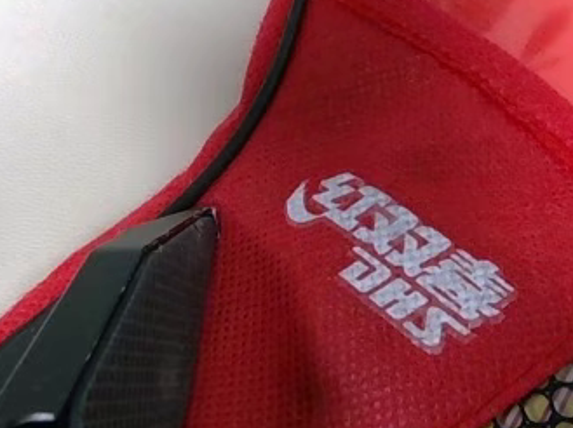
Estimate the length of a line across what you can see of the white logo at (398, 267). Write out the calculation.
Physical span ~ 3.4 cm
Edge pixels: (290, 197), (481, 321)
Apparent span = sqrt((481 - 290)**2 + (321 - 197)**2) = 228 px
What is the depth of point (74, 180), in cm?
12.2
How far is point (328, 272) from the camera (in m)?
0.096
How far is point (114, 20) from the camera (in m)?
0.137
